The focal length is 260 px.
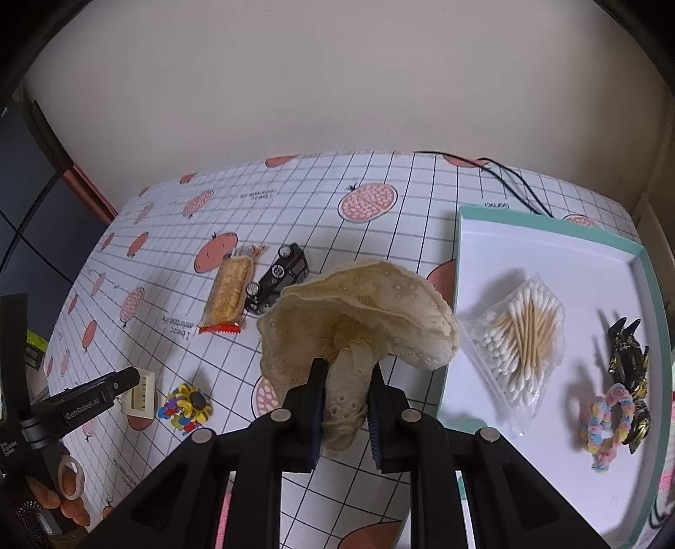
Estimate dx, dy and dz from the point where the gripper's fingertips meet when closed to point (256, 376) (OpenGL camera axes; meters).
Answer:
(-0.074, -0.030, -0.075)

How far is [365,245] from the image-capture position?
9.67 inches

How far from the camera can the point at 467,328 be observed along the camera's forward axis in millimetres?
168

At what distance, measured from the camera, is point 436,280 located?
8.19 inches

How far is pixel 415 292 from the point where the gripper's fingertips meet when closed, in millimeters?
53

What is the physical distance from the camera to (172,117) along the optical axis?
1.397 feet

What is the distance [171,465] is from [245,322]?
193 millimetres

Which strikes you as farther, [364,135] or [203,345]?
[364,135]

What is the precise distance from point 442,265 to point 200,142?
0.632m

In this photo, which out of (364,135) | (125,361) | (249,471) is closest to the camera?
(249,471)

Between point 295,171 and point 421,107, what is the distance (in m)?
0.218

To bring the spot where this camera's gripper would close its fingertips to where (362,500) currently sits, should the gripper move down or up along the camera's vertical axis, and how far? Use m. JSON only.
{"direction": "down", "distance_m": 0.102}

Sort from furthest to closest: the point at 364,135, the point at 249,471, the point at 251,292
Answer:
the point at 364,135 → the point at 251,292 → the point at 249,471

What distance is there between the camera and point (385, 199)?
27.1 cm

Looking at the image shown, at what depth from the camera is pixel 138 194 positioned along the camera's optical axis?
0.623 metres

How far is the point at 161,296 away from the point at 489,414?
1.276 ft

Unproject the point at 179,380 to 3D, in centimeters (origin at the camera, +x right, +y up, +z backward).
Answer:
(-16.8, -8.5, -22.1)

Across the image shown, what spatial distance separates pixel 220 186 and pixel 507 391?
49.8cm

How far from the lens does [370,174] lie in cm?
30.3

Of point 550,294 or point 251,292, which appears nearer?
point 550,294

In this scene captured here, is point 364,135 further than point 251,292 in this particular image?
Yes

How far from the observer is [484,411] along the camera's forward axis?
14.5cm

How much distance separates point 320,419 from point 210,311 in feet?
0.609

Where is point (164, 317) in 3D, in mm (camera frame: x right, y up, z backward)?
(-225, -25, -272)

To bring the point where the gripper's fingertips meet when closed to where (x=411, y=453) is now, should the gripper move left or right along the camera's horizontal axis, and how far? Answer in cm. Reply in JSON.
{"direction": "right", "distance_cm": 1.9}

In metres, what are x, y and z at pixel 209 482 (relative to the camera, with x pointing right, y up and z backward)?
(-0.036, -0.050, -0.050)

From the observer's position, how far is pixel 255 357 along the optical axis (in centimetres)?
21.4
